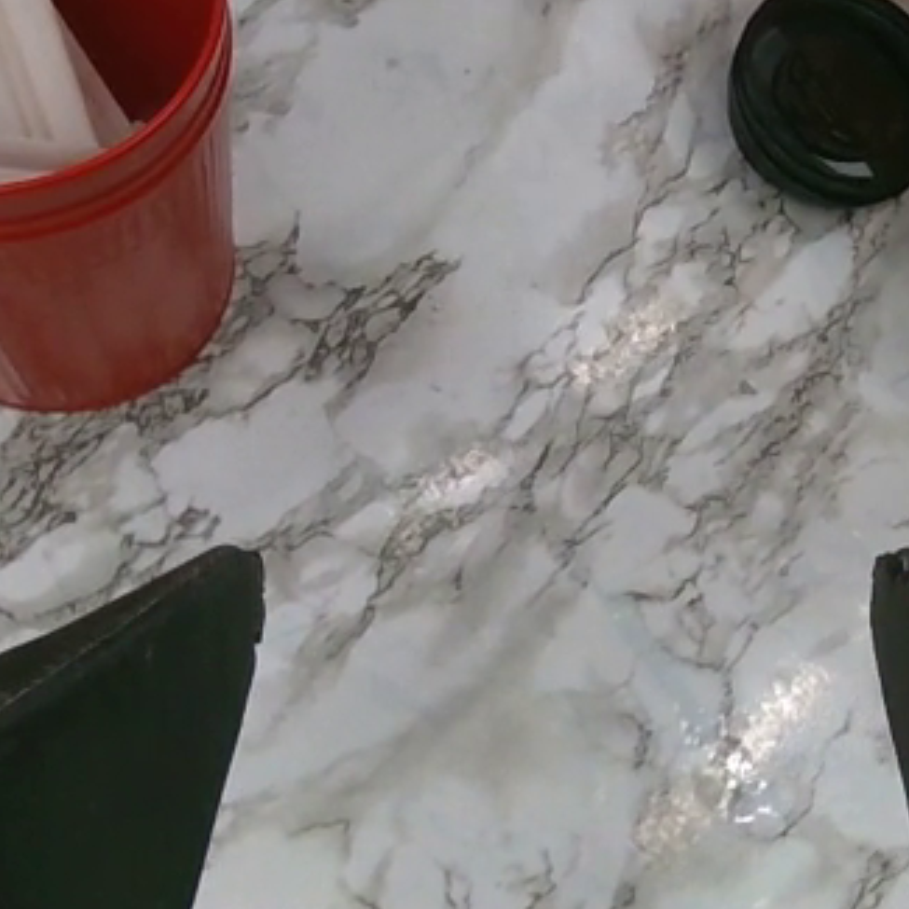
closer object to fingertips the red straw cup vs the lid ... red straw cup
